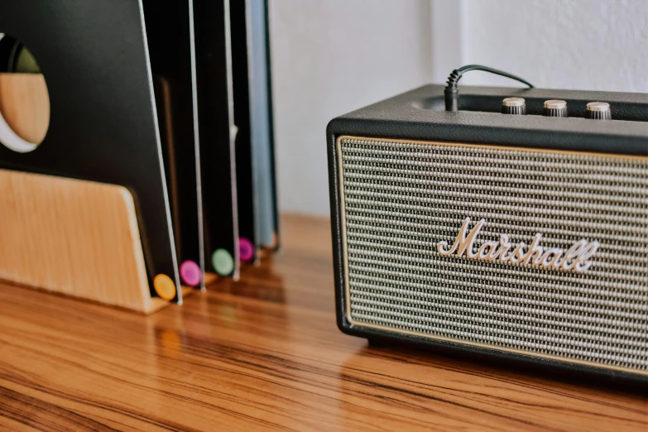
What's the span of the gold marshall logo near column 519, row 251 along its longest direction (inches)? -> Around 4.1 in, longest side.
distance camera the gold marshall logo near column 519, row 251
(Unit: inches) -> 30.9 in.
